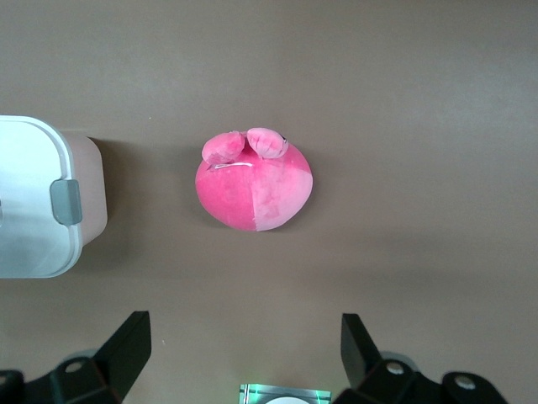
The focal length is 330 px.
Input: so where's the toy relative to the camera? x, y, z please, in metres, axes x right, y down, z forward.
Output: -0.025, -0.038, 0.459
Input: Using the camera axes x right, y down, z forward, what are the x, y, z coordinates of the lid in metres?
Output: -0.323, -0.008, 0.450
